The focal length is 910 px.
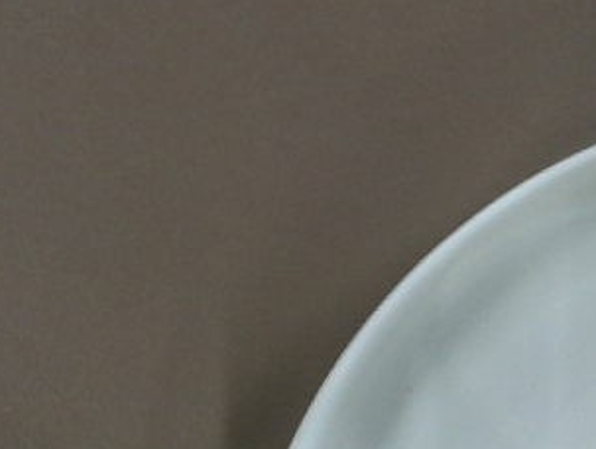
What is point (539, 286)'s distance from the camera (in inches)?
6.17

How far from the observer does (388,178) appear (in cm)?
16.2

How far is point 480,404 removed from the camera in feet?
0.53

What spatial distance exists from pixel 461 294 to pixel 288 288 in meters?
0.03

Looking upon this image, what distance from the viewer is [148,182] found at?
0.16m

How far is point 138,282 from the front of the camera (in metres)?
0.16

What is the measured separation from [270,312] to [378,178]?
3.0 cm

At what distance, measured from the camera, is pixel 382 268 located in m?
0.16

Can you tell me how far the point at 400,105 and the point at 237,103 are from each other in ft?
0.09

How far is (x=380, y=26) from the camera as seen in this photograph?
0.16 metres

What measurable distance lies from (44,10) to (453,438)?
0.332 ft

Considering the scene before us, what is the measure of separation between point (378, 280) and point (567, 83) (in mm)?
49

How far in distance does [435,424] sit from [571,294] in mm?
33

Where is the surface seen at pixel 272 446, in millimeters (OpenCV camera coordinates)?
(-4, 39, 164)

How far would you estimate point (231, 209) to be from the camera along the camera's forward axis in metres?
0.16

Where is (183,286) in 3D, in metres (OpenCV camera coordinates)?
(-0.020, 0.011, 0.160)

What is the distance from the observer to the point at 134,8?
0.15 meters

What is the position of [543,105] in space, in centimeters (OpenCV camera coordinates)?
(4.4, -2.1, 16.3)
